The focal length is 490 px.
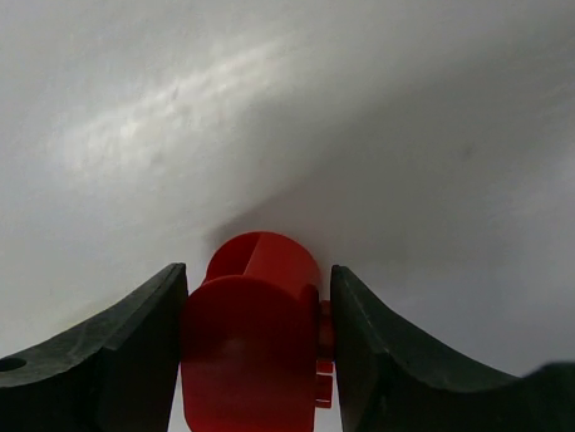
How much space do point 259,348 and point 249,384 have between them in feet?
0.039

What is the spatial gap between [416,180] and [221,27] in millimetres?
72

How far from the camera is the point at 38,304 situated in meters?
0.177

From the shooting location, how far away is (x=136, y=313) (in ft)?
0.339

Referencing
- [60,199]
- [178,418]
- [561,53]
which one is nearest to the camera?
[561,53]

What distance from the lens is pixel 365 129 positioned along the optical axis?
144 millimetres

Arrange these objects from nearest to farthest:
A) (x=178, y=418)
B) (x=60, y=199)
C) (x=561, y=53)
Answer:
(x=561, y=53)
(x=60, y=199)
(x=178, y=418)

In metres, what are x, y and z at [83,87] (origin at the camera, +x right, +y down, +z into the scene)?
(-0.063, -0.039, 0.149)

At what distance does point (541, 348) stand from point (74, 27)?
0.177 metres

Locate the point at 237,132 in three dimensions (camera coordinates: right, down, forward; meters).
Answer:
(-0.015, -0.025, 0.148)

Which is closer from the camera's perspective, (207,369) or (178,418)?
(207,369)

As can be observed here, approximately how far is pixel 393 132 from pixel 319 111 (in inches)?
0.88

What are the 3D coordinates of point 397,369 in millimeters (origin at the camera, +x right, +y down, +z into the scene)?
(17, 23, 75)

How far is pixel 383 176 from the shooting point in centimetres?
14.8

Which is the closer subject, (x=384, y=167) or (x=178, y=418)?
(x=384, y=167)

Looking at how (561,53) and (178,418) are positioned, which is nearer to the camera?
(561,53)

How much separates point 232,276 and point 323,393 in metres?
0.043

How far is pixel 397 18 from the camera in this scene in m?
0.133

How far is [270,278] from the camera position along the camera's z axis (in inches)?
4.99

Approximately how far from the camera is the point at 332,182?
0.150 meters

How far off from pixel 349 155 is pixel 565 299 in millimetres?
81

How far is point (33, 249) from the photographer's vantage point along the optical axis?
0.556 ft

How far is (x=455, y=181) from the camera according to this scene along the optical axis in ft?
0.478
